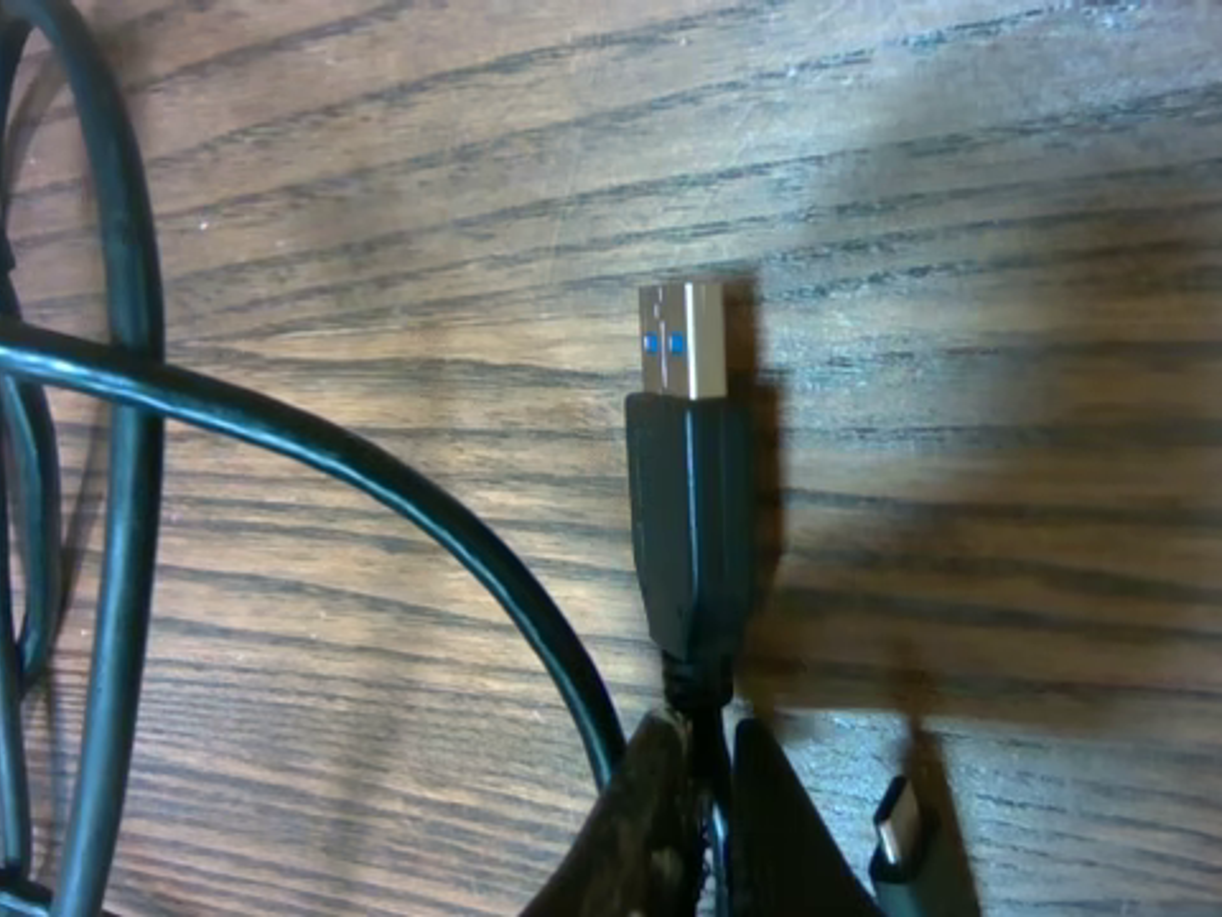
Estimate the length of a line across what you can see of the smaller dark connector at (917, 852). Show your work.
Real span ≈ 1.2 cm
Endpoints: (870, 868), (956, 839)
Span in the image = √((956 − 870)² + (868 − 839)²) = 91 px
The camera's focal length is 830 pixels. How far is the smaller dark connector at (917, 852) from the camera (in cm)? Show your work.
Distance from the camera = focal length × real span / span in the image = 830 × 1.2 / 91 = 10.9 cm
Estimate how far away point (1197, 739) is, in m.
0.091
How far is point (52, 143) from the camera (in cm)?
11.7
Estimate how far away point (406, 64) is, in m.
0.098
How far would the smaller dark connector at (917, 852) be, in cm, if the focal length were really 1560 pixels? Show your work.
Distance from the camera = focal length × real span / span in the image = 1560 × 1.2 / 91 = 20.6 cm
